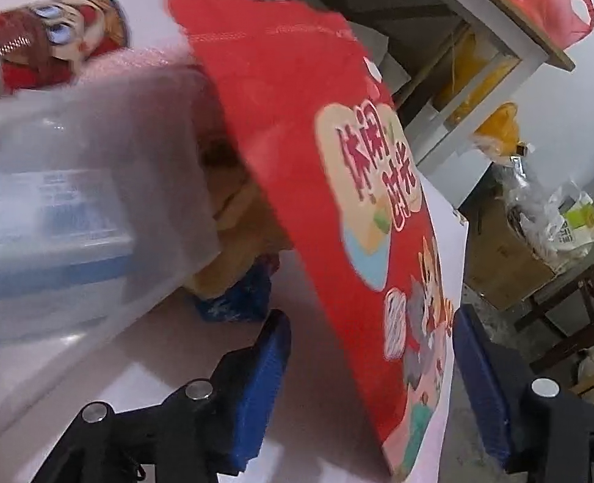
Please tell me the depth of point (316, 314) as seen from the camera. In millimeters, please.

around 199 mm

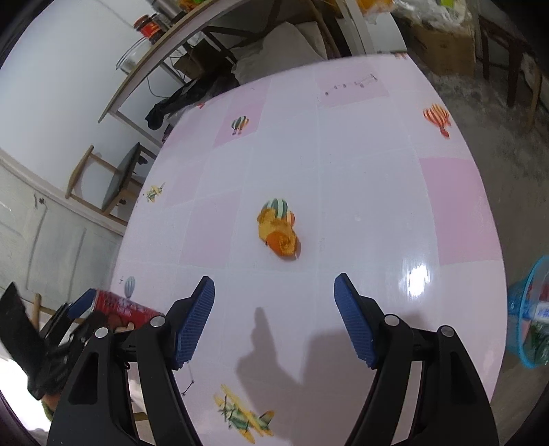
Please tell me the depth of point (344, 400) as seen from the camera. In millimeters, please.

around 106 mm

